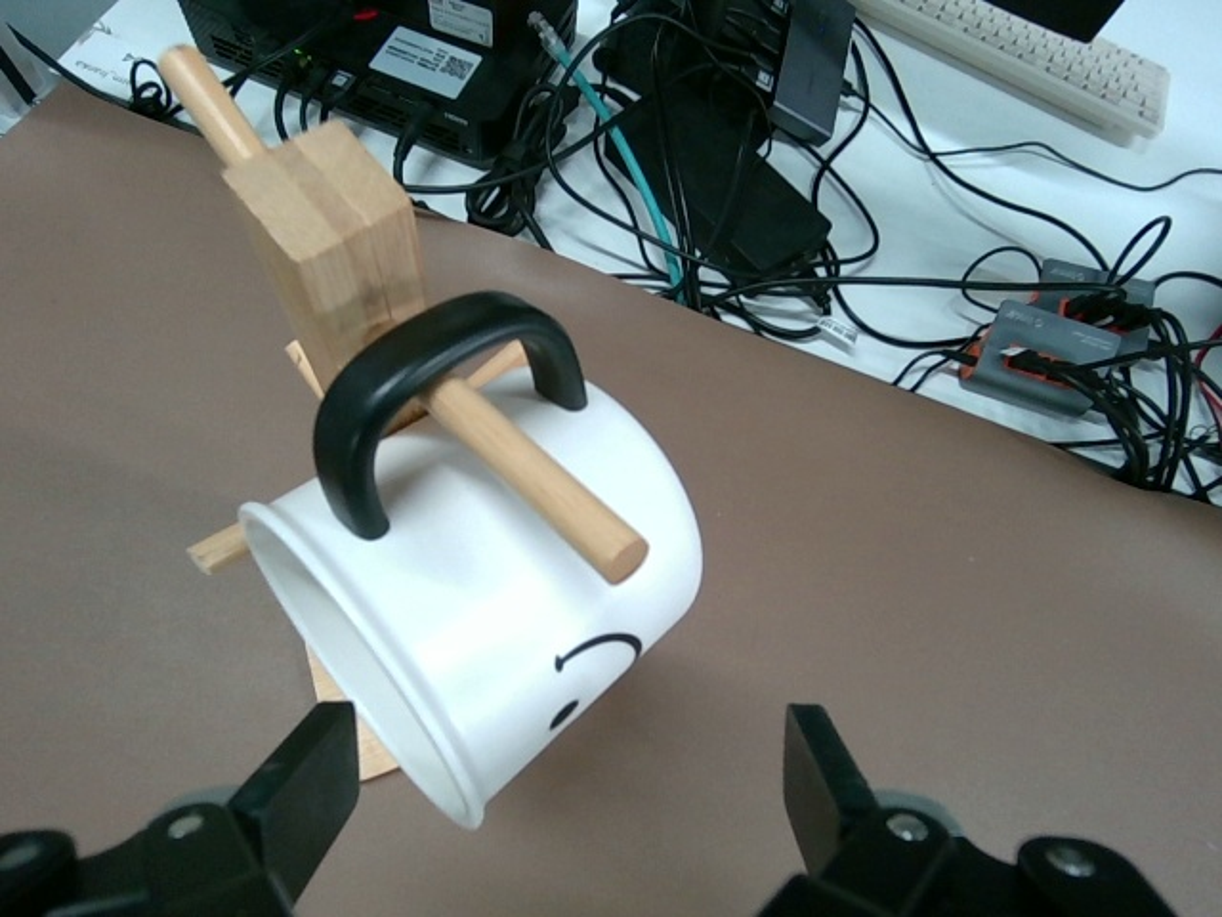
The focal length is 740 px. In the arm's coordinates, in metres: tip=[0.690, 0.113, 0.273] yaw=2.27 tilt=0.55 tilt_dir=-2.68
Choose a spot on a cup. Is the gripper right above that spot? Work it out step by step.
Cup: at (503, 621)
Spot straight below the gripper: (532, 789)
Gap right in the image: about -0.016 m
Gap up in the image: about 0.024 m
Image right, in the arm's axes = (cos(yaw), sin(yaw)) = (cos(2.27), sin(2.27)) = (-0.644, 0.765)
Image up, in the arm's axes = (-sin(yaw), cos(yaw)) = (-0.765, -0.644)
Move = gap right * image right + gap up * image up = -0.016 * (-0.644, 0.765) + 0.024 * (-0.765, -0.644) = (-0.008, -0.028) m
Target = tip + move = (0.690, 0.113) + (-0.008, -0.028) = (0.682, 0.085) m
Distance to move = sqrt((-0.008)^2 + (-0.028)^2) = 0.029 m
Lined up (within 0.02 m)? 0.029 >= 0.02, so no
